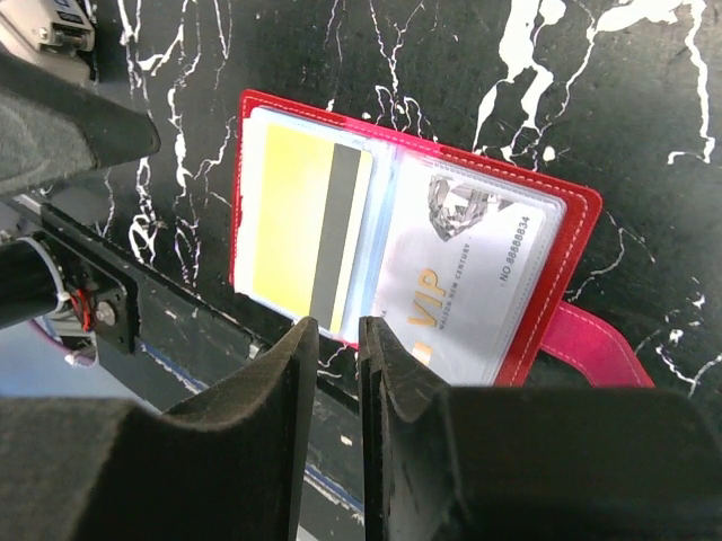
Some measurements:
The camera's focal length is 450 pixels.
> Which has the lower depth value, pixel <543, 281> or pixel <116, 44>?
pixel <543, 281>
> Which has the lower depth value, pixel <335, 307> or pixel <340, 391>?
pixel <335, 307>
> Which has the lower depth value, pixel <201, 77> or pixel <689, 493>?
pixel <689, 493>
